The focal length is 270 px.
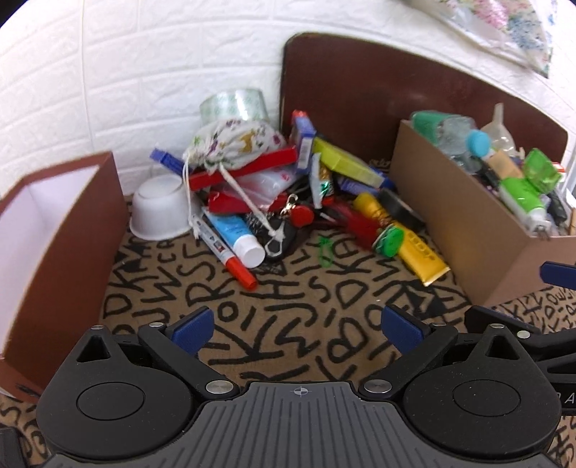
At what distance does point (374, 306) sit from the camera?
26.5 cm

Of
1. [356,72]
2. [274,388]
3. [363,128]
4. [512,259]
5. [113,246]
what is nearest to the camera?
[274,388]

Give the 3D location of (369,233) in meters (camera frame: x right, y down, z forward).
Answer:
(0.086, -0.012, 0.315)

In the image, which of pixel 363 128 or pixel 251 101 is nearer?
pixel 251 101

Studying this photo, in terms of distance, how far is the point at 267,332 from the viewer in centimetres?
23.5

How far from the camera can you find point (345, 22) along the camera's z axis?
0.302m

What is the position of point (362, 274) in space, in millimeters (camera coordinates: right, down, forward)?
(74, 35, 297)

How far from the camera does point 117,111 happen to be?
1.042ft

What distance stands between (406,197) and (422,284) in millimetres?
181

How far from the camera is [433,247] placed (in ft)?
1.126

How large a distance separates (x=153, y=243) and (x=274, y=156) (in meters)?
0.188

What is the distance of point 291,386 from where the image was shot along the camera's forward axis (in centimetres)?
6.1

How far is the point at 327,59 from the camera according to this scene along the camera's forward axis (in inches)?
12.98

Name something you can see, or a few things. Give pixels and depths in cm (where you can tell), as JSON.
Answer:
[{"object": "drawstring pouch", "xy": [234, 144], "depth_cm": 26.8}, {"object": "cardboard box", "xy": [464, 230], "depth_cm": 28.5}, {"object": "blue tube", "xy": [239, 236], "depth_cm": 29.5}, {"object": "worktop", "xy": [288, 310], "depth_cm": 25.6}, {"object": "empty brown box", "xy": [58, 230]}, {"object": "red-capped marker", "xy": [230, 259], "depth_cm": 28.1}]

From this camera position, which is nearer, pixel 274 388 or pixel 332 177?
pixel 274 388

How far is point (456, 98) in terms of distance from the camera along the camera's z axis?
38.5cm

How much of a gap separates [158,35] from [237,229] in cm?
31.8

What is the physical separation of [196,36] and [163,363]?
1.338ft
